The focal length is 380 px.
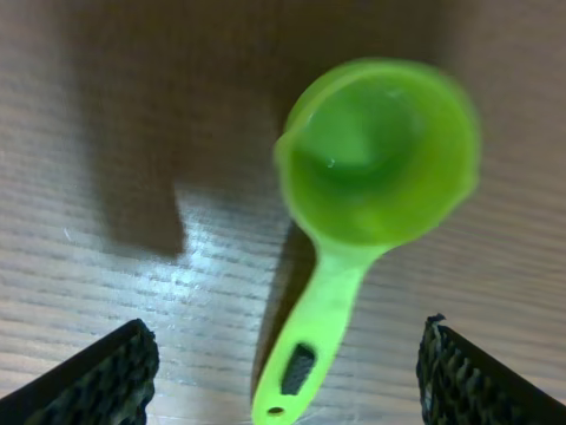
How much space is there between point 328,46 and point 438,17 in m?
0.031

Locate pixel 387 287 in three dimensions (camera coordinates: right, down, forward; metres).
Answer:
(0.037, 0.027, 0.135)

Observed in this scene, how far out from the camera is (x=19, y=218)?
0.111m

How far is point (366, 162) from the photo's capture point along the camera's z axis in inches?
4.38

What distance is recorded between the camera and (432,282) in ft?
0.447

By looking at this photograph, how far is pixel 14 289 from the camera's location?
12.0 cm

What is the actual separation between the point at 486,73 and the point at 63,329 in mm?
155

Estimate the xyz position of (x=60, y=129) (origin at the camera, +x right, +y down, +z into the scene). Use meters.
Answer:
(-0.060, -0.022, 0.103)

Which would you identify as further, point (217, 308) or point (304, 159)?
point (217, 308)

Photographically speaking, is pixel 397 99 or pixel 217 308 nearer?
pixel 397 99

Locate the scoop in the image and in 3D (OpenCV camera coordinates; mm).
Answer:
(377, 149), at (27, -18, 110)

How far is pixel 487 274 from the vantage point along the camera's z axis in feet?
0.452

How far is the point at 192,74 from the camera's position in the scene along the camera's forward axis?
101 millimetres

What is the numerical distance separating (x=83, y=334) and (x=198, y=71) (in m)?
0.094

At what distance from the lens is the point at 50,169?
10.7cm

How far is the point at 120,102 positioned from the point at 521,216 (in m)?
0.132

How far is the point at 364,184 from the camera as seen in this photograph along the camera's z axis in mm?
112
